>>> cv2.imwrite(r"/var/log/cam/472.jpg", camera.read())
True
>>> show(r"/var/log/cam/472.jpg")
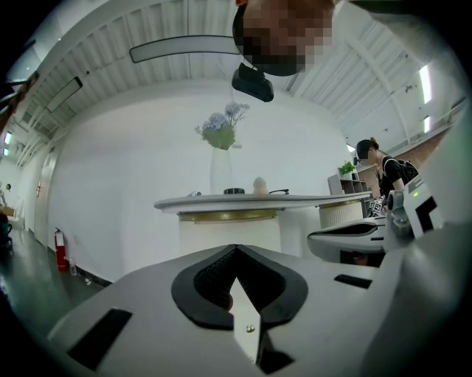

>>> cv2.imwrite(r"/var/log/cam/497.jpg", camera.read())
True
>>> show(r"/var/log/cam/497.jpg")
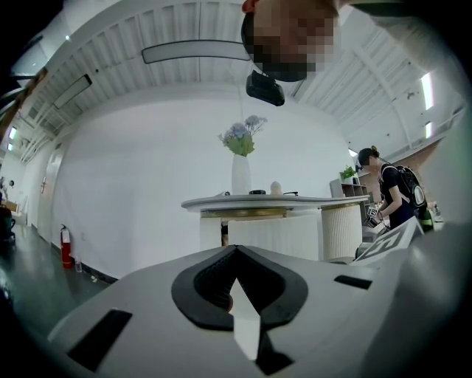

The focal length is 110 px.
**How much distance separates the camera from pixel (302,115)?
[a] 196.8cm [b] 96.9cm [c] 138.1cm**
c

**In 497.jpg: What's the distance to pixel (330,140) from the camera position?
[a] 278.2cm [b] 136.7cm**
b

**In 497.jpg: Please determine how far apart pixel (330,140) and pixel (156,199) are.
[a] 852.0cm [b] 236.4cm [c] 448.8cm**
b

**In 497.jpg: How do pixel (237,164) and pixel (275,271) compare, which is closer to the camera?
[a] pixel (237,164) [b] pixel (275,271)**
b

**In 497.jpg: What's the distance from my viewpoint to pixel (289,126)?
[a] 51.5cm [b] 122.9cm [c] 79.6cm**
b

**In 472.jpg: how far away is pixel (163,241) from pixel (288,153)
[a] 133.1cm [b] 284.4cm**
a

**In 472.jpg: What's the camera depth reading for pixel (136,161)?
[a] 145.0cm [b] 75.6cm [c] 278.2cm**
b

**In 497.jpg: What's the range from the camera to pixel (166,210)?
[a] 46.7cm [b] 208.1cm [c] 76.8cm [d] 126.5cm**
c

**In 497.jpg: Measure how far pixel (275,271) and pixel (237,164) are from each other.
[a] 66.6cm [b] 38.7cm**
b

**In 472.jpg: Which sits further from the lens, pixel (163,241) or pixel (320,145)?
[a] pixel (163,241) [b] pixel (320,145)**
b

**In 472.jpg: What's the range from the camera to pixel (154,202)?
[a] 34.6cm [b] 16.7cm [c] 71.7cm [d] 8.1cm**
c

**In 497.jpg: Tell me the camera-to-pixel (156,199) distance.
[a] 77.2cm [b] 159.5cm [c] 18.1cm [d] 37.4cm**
a

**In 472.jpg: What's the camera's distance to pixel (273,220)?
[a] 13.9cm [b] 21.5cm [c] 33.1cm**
c

